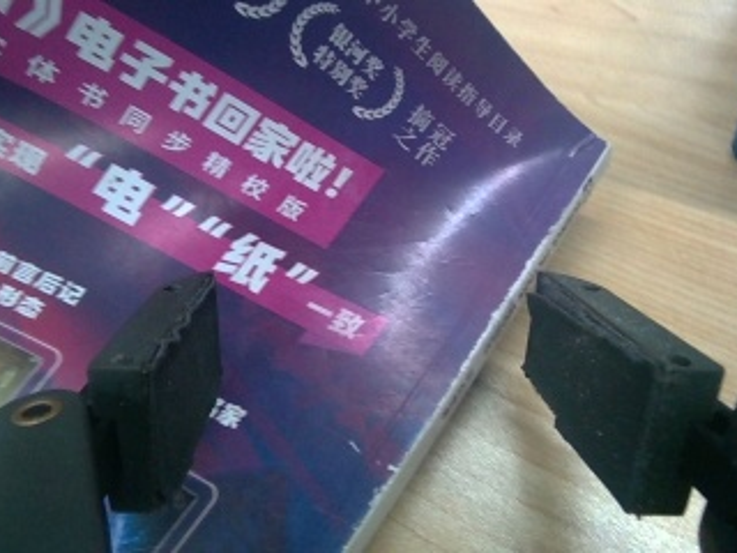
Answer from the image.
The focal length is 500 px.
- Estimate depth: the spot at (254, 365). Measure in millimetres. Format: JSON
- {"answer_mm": 91}
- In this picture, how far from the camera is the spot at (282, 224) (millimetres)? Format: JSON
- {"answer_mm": 101}
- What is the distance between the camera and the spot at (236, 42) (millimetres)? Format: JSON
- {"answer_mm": 91}
